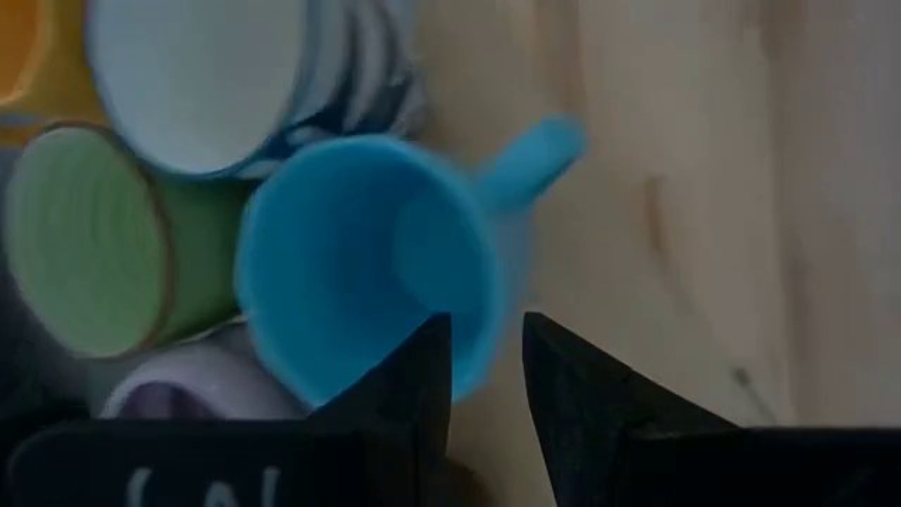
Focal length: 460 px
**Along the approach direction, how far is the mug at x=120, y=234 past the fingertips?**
~0.05 meters

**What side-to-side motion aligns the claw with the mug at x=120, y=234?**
Left 0.12 meters

